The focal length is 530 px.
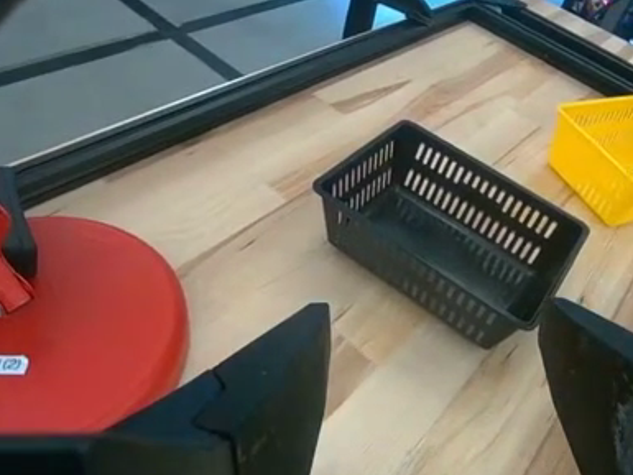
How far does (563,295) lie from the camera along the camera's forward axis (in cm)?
36.5

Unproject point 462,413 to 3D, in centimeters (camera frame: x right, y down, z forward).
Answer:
(8.4, 10.1, 29.6)

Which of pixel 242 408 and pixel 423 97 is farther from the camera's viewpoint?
pixel 423 97

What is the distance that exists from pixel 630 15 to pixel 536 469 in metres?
2.458

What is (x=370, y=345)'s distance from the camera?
0.320 meters

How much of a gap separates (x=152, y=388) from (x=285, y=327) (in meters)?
0.197

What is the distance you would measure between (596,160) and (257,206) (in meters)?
0.272

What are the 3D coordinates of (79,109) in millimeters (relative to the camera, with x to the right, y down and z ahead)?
(-730, -402, 1772)

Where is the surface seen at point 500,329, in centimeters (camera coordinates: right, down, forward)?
(10.4, 5.2, 29.0)

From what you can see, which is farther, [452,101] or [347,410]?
[452,101]

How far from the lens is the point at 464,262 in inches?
14.71

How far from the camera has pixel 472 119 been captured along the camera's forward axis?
50.3 cm

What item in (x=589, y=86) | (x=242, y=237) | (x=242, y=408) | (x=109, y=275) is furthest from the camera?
(x=589, y=86)

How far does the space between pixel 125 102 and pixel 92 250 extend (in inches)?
65.01

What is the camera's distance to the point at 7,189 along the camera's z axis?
27.5 cm

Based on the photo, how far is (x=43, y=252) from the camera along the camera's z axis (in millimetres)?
305

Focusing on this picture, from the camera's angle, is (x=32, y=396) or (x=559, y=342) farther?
(x=32, y=396)

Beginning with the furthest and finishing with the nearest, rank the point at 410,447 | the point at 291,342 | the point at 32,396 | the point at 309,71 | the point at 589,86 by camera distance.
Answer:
the point at 589,86 > the point at 309,71 > the point at 410,447 > the point at 32,396 > the point at 291,342

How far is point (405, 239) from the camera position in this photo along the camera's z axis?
38.2 centimetres

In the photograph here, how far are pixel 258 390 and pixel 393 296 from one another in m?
0.283

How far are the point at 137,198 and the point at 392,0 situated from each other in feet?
1.252

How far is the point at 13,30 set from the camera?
6.643ft

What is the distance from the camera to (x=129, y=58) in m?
1.996
